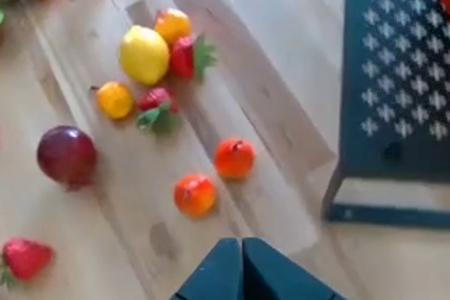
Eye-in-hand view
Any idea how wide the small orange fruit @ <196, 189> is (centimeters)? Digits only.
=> 3.2
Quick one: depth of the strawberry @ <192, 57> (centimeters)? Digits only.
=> 37.8
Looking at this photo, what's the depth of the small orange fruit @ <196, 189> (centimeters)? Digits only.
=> 34.3
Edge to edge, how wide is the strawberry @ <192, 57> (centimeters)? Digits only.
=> 3.7
